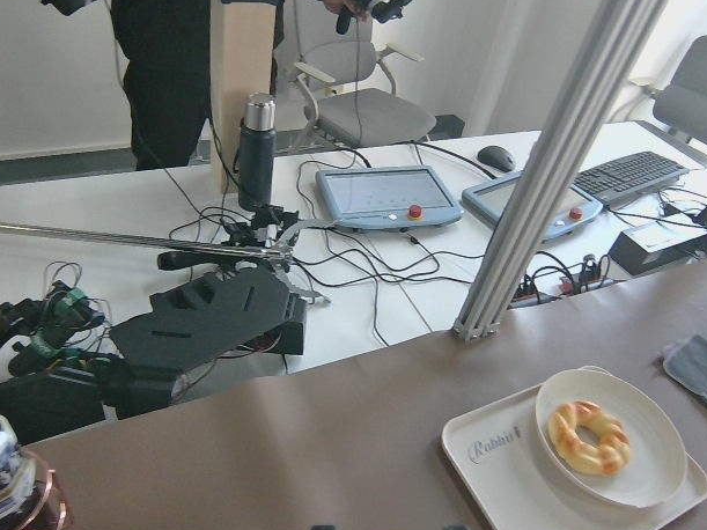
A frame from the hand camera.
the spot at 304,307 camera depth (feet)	2.6
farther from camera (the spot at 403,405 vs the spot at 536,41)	spot at 536,41
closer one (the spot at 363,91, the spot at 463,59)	spot at 363,91
